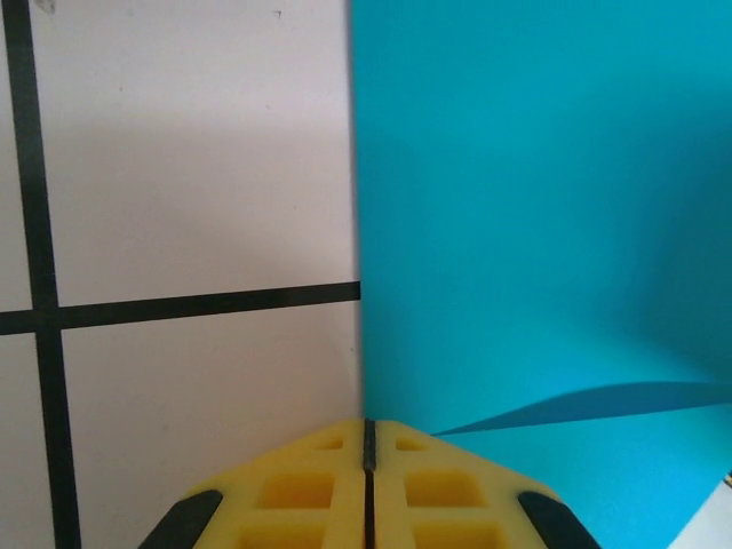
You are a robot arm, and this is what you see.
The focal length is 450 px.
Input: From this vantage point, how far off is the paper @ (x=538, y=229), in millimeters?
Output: I'd estimate 114 millimeters.
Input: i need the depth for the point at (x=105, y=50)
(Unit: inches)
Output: I'd say 3 inches.
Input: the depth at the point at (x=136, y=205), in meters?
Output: Around 0.08 meters.
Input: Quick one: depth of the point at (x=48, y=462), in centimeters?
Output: 8 centimeters from the camera.
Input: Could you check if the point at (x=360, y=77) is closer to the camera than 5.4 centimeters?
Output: No
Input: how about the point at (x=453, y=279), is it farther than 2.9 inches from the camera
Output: Yes
